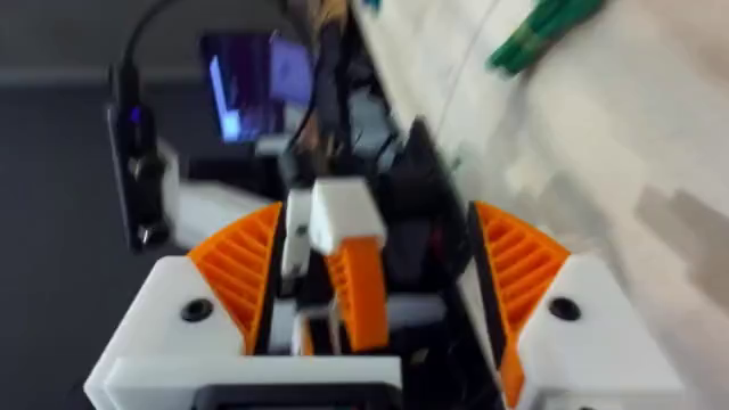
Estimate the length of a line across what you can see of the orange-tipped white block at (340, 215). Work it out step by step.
Actual size ≈ 4.4 cm
Edges: (310, 217), (380, 213)
Apparent size = √((380 - 310)² + (217 - 213)²) = 70 px
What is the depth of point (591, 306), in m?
0.144
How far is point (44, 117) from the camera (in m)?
2.918
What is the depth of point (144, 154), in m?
0.295
